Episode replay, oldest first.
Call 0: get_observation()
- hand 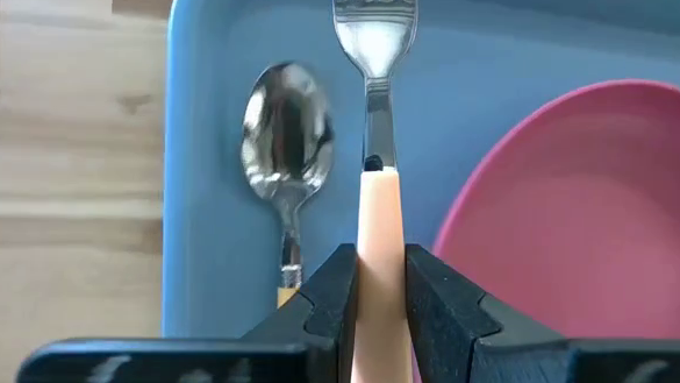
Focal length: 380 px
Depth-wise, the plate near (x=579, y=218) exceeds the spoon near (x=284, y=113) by 6.3 cm.
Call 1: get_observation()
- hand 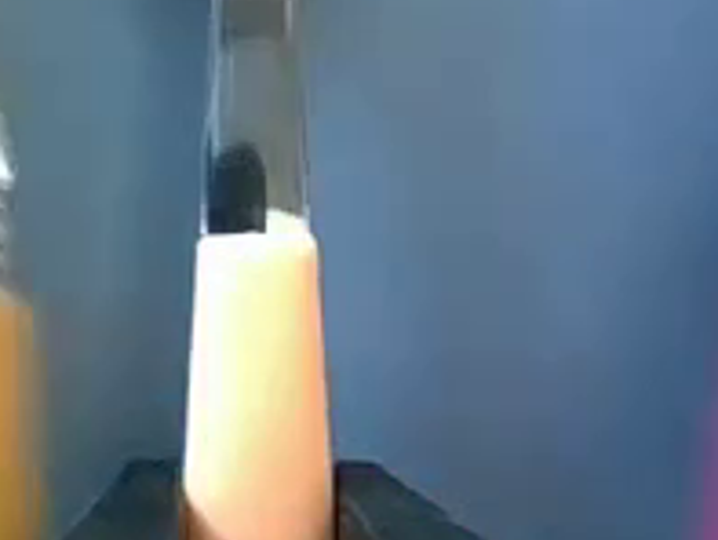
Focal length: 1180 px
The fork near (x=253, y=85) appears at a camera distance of 10.5 cm.
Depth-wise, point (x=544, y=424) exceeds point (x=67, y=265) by 2.2 cm.
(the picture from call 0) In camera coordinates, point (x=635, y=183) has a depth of 23.4 cm.
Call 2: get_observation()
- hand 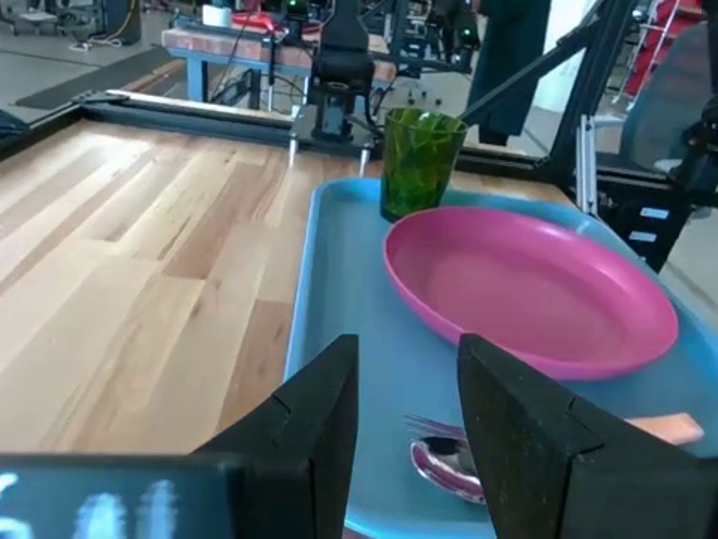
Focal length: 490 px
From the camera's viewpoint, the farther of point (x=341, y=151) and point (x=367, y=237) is point (x=341, y=151).
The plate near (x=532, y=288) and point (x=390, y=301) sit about 14.2 cm from each other.
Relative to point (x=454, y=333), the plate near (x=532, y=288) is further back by 12.0 cm.
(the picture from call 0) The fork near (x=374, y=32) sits 10.2 cm from the camera.
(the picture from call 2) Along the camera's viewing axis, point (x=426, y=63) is 229.8 cm out.
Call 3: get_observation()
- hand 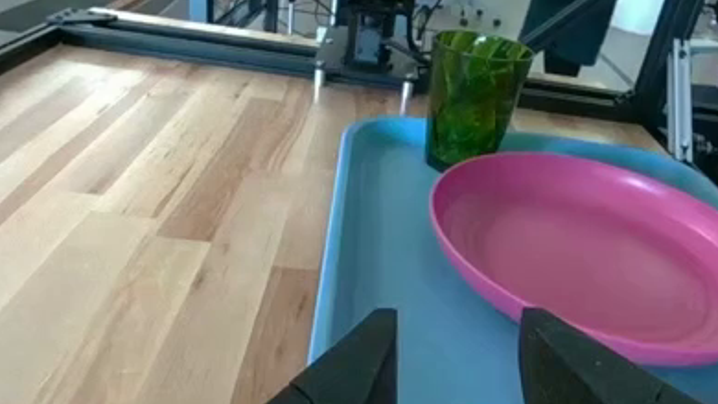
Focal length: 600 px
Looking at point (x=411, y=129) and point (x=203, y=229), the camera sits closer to point (x=203, y=229).
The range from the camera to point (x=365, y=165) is 54.2 cm.
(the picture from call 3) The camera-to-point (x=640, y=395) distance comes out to 6.8 cm.
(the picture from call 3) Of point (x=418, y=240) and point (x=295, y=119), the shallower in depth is point (x=418, y=240).
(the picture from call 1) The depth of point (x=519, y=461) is 12.6 cm.
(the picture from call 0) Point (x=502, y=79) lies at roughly 21.8 cm from the camera.
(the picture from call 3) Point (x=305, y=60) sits 76.2 cm from the camera.
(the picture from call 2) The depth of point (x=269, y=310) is 38.5 cm.
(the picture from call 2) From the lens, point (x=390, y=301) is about 41.6 cm away.
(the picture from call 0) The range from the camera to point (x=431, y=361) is 7.6 cm.
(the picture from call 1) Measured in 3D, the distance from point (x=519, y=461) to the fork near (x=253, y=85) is 4.9 cm.
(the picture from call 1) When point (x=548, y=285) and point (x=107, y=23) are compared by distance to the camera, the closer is point (x=107, y=23).
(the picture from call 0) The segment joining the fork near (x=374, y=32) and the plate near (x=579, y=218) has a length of 19.7 cm.
